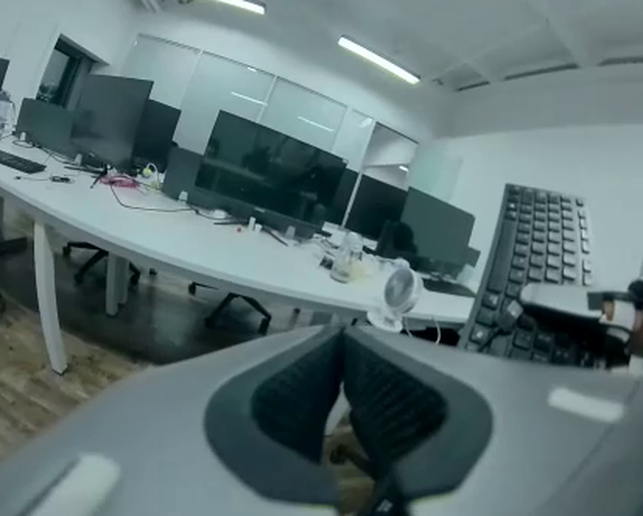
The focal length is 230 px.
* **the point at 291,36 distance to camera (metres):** 2.7
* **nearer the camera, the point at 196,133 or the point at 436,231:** point at 436,231
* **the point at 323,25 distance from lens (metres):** 2.6
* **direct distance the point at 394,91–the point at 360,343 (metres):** 4.4
